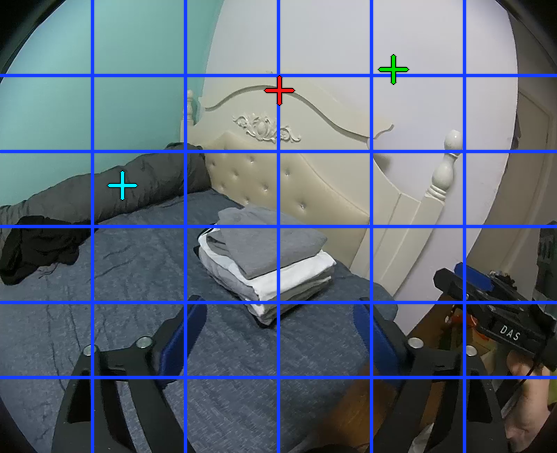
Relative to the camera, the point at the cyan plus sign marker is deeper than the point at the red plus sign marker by 134mm.
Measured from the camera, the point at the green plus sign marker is 471mm away.
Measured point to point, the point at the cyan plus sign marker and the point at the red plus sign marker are 800mm apart.
